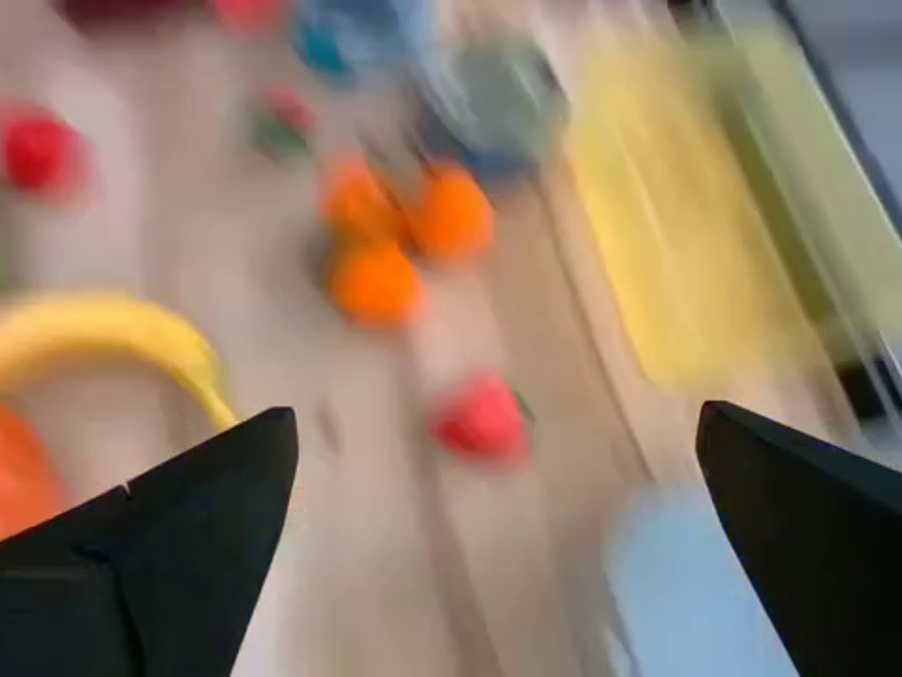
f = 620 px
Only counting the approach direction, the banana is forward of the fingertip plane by fifteen centimetres.
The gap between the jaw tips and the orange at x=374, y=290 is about nineteen centimetres.
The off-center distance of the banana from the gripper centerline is nineteen centimetres to the left.
